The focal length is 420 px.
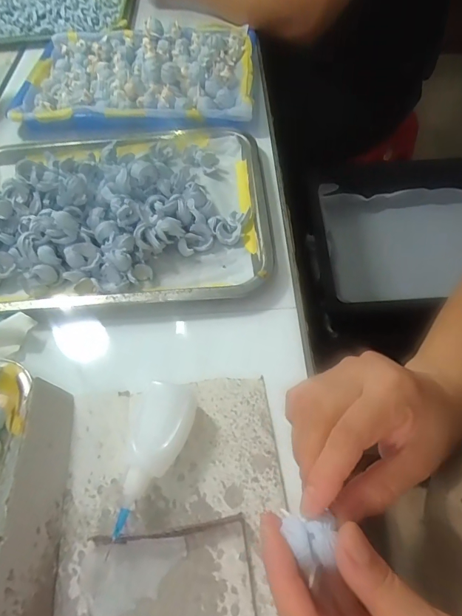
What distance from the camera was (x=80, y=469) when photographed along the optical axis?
1.008 ft

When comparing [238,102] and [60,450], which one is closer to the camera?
[60,450]

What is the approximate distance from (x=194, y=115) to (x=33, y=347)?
0.350m

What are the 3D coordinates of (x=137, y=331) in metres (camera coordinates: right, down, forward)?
(-0.087, 0.021, 0.385)

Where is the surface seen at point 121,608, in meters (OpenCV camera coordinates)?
(-0.067, 0.185, 0.258)

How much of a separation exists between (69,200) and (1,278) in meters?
0.101

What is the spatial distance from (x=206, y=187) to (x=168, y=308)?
0.169 meters

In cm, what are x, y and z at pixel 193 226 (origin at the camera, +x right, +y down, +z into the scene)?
(-3.9, -8.4, 42.3)

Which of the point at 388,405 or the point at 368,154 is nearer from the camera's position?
the point at 388,405

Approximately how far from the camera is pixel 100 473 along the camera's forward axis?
1.007ft

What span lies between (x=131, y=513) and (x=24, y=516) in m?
0.069

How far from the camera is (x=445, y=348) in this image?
0.957ft

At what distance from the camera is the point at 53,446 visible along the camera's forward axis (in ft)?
0.988

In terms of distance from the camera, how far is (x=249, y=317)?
388 millimetres

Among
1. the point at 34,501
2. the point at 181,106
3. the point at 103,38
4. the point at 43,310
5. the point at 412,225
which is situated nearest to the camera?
the point at 34,501

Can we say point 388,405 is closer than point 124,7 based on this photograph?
Yes

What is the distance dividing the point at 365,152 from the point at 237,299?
818mm

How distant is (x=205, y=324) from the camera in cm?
38.9

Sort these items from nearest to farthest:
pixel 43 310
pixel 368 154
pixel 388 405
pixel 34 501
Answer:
pixel 388 405
pixel 34 501
pixel 43 310
pixel 368 154

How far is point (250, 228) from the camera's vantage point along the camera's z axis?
0.429m

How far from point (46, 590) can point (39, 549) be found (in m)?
0.024

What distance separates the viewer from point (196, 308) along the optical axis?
382 millimetres

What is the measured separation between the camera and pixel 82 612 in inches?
10.17
